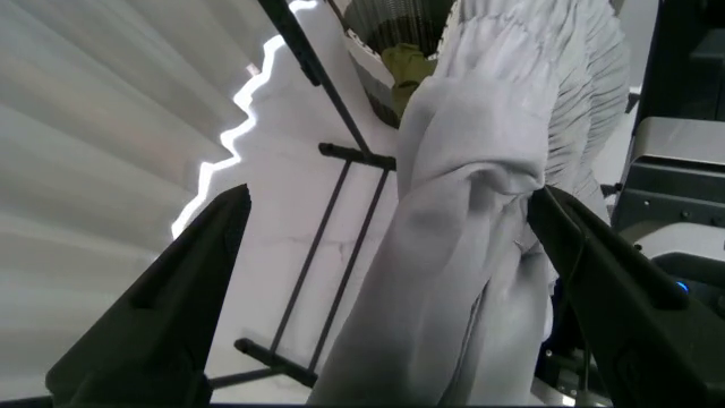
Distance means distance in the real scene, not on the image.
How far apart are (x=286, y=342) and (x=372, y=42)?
1.03 metres

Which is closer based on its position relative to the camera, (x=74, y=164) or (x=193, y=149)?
(x=74, y=164)

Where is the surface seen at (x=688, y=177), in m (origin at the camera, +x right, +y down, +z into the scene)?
(0.345, -0.030, 0.383)

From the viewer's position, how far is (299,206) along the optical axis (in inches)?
51.03

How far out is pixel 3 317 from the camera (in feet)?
3.16

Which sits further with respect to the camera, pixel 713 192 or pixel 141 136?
pixel 141 136

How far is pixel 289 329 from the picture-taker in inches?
45.67

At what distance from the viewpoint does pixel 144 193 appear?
1225 millimetres

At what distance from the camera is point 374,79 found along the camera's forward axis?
0.98 meters

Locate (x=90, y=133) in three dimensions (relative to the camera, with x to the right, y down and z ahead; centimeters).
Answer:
(-75.9, -20.3, 101.3)

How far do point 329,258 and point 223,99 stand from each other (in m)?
0.71

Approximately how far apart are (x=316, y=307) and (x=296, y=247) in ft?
0.71

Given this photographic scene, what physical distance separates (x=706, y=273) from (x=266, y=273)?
1115 mm

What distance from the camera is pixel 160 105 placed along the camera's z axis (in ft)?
3.71

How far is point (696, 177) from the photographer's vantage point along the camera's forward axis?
0.38 m

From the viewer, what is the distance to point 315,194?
4.245 feet

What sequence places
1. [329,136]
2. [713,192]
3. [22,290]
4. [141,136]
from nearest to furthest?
[713,192] < [22,290] < [141,136] < [329,136]

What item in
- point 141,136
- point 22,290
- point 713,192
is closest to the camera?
point 713,192

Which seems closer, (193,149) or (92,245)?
(92,245)

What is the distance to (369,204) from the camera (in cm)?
122.3

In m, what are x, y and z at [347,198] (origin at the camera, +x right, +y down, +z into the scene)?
(-0.047, -0.023, 1.253)

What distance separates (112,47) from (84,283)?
708 mm

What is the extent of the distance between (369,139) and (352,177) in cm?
15.0
